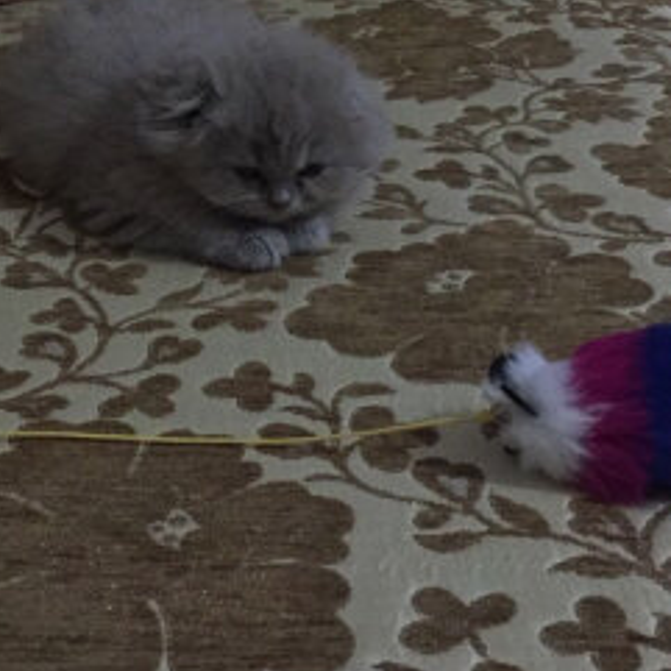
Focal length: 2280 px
<question>Estimate depth: the gray kitten at pixel x=187, y=123. (in cm) Roughly is fine. Reply in plain English.</question>
<answer>The gray kitten at pixel x=187, y=123 appears at a camera distance of 134 cm.</answer>
